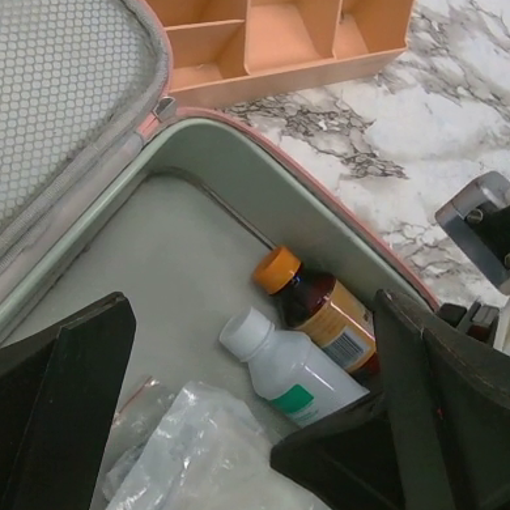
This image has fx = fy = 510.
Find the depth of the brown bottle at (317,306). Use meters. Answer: 0.315 m.
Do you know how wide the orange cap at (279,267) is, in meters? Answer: 0.029 m.
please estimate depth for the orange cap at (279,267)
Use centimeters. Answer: 31.7 cm.
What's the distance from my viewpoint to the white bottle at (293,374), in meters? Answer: 0.294 m.
